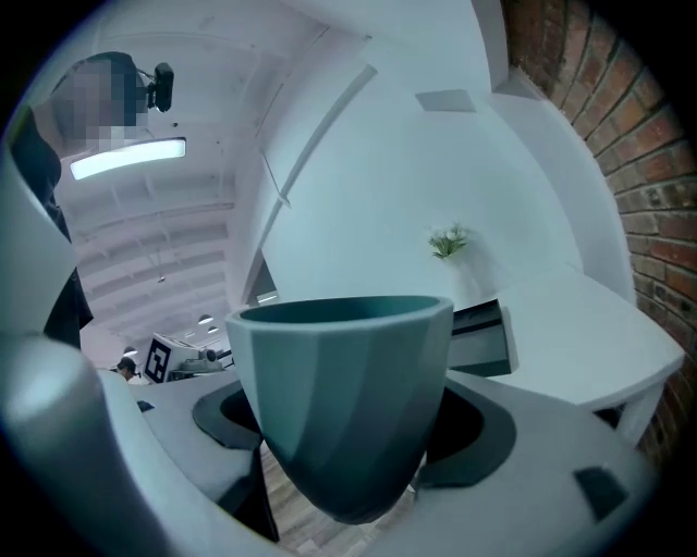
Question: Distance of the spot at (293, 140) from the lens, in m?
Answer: 1.063

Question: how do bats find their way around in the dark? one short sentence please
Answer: many bats make high-pitched sounds and listen for the echoes.

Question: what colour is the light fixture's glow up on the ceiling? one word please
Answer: white

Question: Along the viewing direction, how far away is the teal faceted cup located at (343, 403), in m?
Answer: 0.051

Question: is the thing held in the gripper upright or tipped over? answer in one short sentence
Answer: it's upright, with its open end facing up.

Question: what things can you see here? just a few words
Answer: teal cup, potted plant, white table, brick wall, ceiling light

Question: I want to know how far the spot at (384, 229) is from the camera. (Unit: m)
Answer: 0.854

